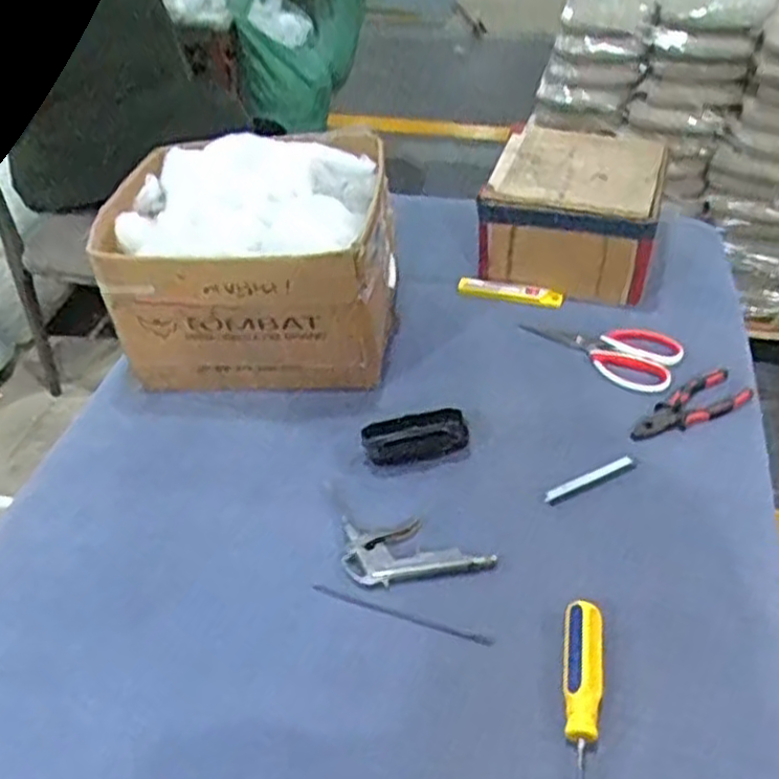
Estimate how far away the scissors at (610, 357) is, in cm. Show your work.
Edges: (521, 325), (679, 364)
Real size parallel to the image plane: about 19.5 cm
Size in pixels = sqrt((679 - 521)^2 + (364 - 325)^2) = 163 px
Focal length: about 800 px
Depth = focal length * real size / size in pixels = 800 * 19.5 / 163 = 95.7 cm
